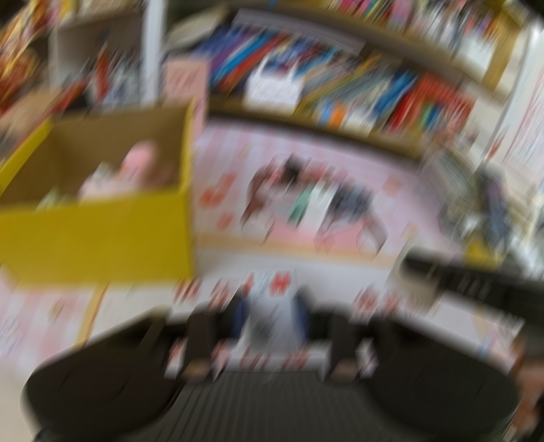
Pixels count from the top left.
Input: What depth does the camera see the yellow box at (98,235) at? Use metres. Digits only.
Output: 0.171
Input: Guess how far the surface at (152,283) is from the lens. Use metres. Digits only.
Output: 0.236
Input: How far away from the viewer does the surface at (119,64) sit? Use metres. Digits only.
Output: 0.575
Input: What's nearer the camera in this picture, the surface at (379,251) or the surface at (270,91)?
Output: surface at (379,251)
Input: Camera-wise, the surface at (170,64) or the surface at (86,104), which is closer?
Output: surface at (170,64)
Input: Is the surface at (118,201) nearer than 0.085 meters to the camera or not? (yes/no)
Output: no
